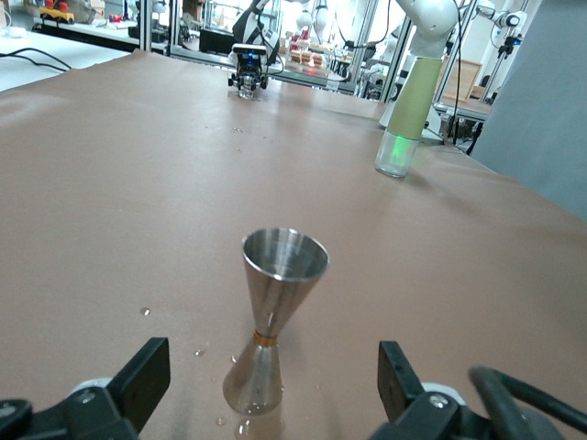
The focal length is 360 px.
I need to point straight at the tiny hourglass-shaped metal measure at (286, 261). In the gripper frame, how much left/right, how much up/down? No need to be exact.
5 mm to the right, then 36 mm up.
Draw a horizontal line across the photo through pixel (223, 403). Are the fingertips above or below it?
Above.
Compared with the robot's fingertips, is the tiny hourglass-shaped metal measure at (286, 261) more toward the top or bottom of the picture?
Top.
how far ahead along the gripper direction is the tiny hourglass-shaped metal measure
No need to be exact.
Approx. 45 mm.
